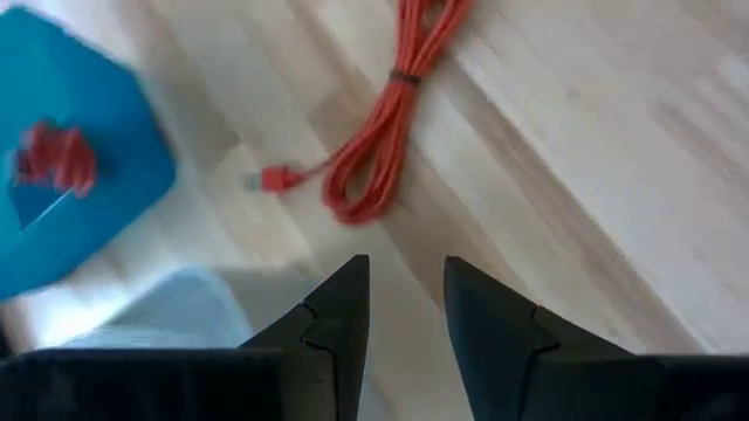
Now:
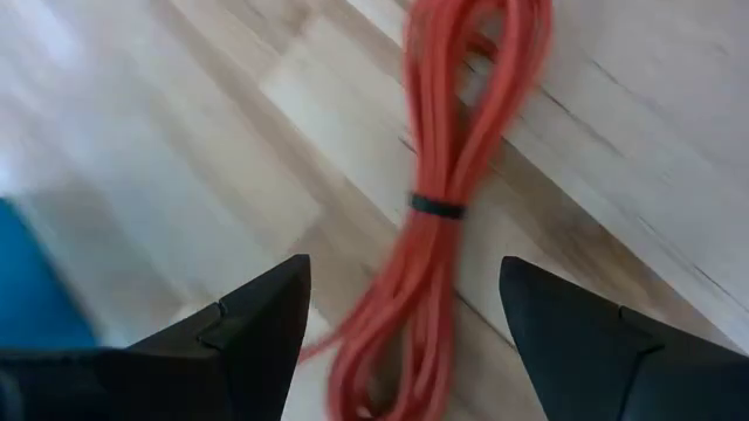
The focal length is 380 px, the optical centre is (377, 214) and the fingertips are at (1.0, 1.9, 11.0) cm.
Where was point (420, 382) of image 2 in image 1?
[378, 180]
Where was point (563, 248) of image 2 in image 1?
[473, 114]
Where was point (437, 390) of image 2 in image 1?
[387, 187]
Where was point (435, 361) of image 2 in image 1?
[388, 170]
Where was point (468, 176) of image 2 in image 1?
[424, 61]
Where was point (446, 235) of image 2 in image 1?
[406, 94]
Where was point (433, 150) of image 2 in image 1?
[406, 43]
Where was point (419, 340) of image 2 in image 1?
[382, 156]
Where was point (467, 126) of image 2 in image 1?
[426, 34]
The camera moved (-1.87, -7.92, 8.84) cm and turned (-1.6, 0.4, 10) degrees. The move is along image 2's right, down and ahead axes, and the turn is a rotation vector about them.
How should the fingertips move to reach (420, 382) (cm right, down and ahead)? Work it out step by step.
Match in image 1: (378, 180)
Lens distortion: small
Corrected for the turn = (378, 180) rotated by (1.6, -0.4, -10) degrees = (368, 170)
Shift in y = 170 − 382 = -212 px
Pixels from centre = 170 − 214 = -44 px
Depth = (focal length × move down − pixels from centre × move ahead) / shift = (380 × (-7.92) − (-44) × 8.84) / (-212) = (-3009.6 − (-388.96)) / (-212) = -2620.64 / (-212) = 12.4 cm
Right of the camera = (x − centre x) × depth / focal length = (420 − 377) × 12.4 / 380 = 1.4 cm
Down from the camera = (y − centre y) × depth / focal length = (382 − 214) × 12.4 / 380 = 5.5 cm
From the fingertips = (right, down, depth) − fingertips = (1.4, 5.5, 12.4) − (1.0, 1.9, 11.0) = (0.4, 3.6, 1.4) cm
Between the fingers? no
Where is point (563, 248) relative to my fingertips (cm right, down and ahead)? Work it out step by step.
Match in image 1: (473, 114)
Lens distortion: small
Corrected for the turn = (473, 114) rotated by (1.6, -0.4, -10) degrees = (451, 88)
Shift in y = 88 − 248 = -160 px
Pixels from centre = 88 − 214 = -126 px
Depth = (focal length × move down − pixels from centre × move ahead) / shift = (380 × (-7.92) − (-126) × 8.84) / (-160) = (-3009.6 − (-1113.84)) / (-160) = -1895.76 / (-160) = 11.8 cm
Right of the camera = (x − centre x) × depth / focal length = (563 − 377) × 11.8 / 380 = 5.8 cm
Down from the camera = (y − centre y) × depth / focal length = (248 − 214) × 11.8 / 380 = 1.1 cm
From the fingertips = (right, down, depth) − fingertips = (5.8, 1.1, 11.8) − (1.0, 1.9, 11.0) = (4.8, -0.8, 0.8) cm
Between the fingers? maybe
